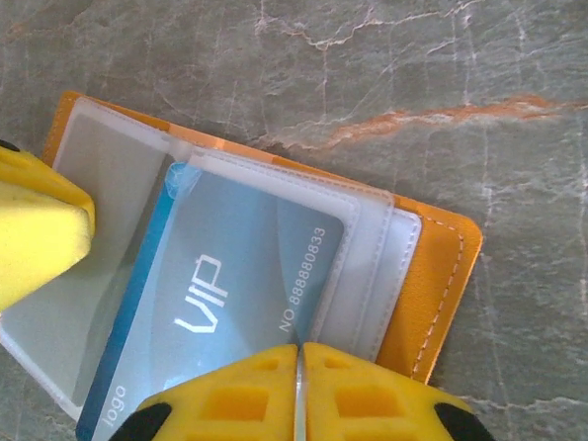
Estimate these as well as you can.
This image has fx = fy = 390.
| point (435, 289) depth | 8.7 centimeters. |
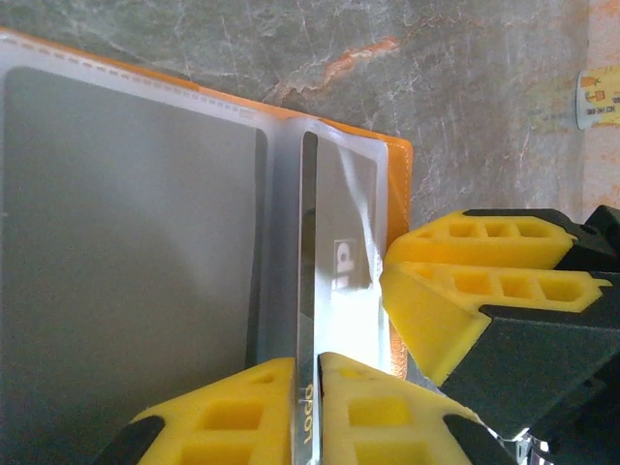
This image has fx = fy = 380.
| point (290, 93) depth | 11.7 centimeters. |
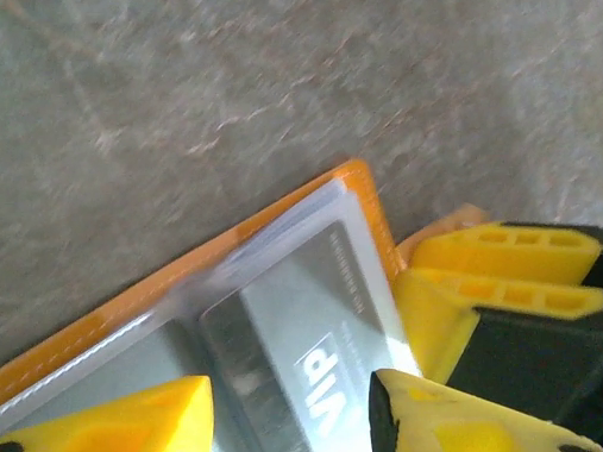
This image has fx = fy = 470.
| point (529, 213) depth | 27.8 centimeters. |
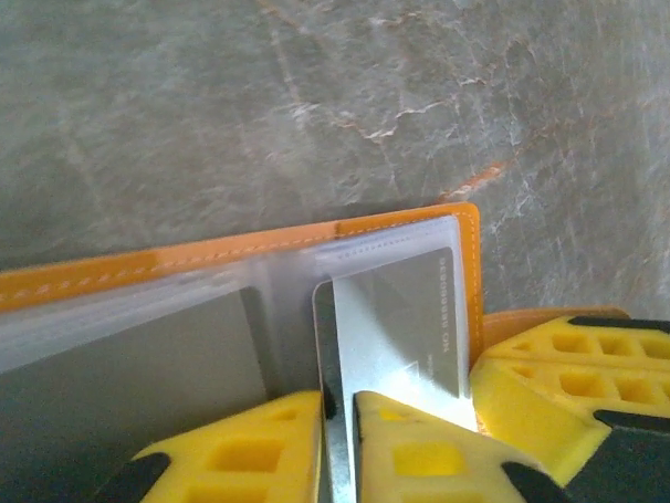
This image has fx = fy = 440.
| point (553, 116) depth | 18.6 centimeters. |
